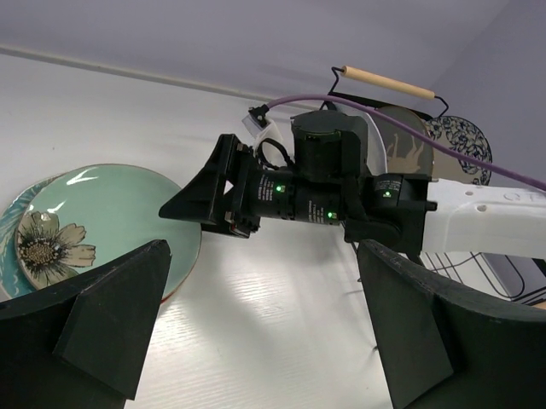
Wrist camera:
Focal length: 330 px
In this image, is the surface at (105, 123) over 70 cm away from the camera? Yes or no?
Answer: no
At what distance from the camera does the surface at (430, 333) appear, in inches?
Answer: In this image, the depth of the surface at (430, 333) is roughly 3.2 in.
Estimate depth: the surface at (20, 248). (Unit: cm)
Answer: Seen from the camera, the surface at (20, 248) lies at a depth of 34.1 cm.
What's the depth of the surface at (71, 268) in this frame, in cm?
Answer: The depth of the surface at (71, 268) is 35.8 cm.
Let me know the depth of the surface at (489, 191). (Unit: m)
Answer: The z-distance from the camera to the surface at (489, 191) is 0.307 m.
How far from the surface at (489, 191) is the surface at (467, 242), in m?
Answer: A string stretched from the surface at (467, 242) to the surface at (489, 191) would measure 0.052 m.
